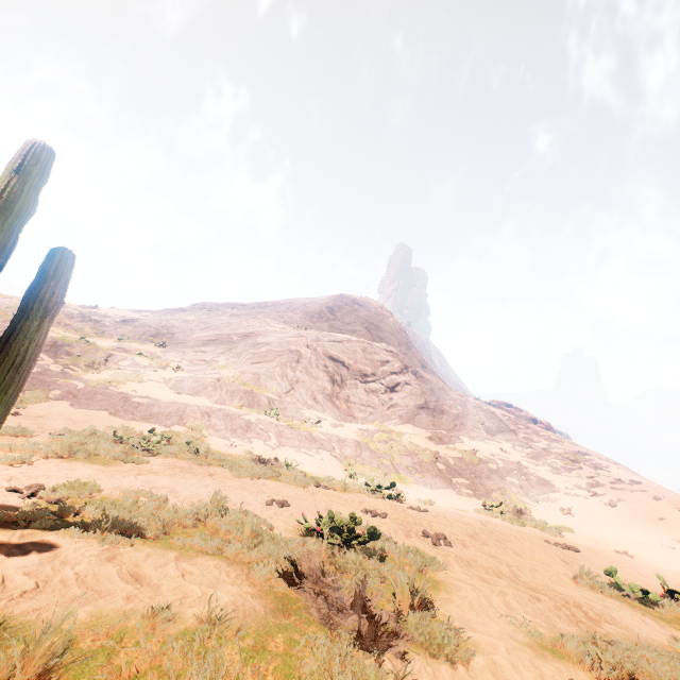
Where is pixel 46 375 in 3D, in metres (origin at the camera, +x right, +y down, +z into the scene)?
(-14.51, 1.76, 16.80)

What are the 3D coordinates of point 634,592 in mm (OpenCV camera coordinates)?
(5596, 4789, 6453)

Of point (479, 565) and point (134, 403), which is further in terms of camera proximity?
point (134, 403)

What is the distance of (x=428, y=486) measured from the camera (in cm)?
1519

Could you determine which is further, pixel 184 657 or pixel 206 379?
pixel 206 379

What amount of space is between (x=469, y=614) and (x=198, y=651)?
3.29 metres

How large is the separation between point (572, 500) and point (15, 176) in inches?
838

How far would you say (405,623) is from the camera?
3.15 meters

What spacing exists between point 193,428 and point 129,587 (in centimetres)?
1256

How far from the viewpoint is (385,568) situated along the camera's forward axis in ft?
15.3

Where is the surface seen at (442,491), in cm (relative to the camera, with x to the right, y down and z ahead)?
(449, 663, 1490)

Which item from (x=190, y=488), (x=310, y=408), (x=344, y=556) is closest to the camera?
(x=344, y=556)

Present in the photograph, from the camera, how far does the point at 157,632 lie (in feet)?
7.41

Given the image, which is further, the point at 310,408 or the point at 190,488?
the point at 310,408

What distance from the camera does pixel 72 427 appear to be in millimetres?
11422

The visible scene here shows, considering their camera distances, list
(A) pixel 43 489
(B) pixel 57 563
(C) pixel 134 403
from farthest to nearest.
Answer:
(C) pixel 134 403 > (A) pixel 43 489 > (B) pixel 57 563

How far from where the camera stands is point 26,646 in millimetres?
1827

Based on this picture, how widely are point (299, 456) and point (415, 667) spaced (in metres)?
12.2

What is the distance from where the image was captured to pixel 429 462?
1678cm

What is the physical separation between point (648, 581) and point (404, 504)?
6.06 m

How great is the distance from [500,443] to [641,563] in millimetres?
11976

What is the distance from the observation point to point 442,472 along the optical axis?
1650 cm

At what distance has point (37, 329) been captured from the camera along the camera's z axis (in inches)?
151
